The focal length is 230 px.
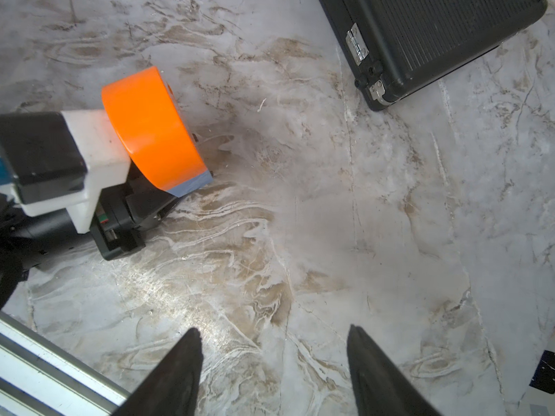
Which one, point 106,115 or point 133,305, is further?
point 133,305

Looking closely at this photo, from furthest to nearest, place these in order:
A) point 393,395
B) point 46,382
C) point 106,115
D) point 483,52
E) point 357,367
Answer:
point 483,52 → point 46,382 → point 106,115 → point 357,367 → point 393,395

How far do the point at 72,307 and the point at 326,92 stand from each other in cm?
34.5

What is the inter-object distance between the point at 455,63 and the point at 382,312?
0.268 meters

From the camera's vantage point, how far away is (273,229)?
26.5 cm

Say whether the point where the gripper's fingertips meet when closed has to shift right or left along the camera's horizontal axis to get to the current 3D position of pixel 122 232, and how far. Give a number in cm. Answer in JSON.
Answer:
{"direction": "left", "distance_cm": 11.8}

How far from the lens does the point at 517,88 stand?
13.03 inches

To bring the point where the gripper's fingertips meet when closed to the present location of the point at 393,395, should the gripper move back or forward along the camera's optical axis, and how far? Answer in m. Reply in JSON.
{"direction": "back", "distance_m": 0.033}

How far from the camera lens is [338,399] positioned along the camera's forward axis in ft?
0.889

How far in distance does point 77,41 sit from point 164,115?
0.221 meters

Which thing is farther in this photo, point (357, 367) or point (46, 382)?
point (46, 382)

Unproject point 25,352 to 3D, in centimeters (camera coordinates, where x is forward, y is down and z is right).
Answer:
(22.2, 12.8, -23.9)

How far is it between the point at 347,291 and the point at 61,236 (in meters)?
0.273

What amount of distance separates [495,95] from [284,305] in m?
0.389

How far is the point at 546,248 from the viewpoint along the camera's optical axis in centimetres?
32.9

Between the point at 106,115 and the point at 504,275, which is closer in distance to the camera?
the point at 106,115

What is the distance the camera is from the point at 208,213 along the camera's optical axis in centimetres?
25.3

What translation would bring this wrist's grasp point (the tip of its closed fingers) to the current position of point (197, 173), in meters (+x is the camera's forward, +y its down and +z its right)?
(0.042, -0.069, -0.048)

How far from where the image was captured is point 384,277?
28.6cm

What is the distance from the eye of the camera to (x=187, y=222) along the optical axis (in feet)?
0.818

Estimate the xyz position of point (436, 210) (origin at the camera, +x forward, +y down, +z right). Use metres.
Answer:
(0.302, 0.003, 0.205)

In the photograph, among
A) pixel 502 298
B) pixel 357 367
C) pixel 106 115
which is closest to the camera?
pixel 357 367

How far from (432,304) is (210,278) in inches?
10.84

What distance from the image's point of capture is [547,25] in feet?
1.127

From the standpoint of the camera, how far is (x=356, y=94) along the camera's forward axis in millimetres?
288

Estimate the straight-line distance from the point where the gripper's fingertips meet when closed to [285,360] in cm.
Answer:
19.9

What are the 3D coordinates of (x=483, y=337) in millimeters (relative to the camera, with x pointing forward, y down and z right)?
(306, 158, 268)
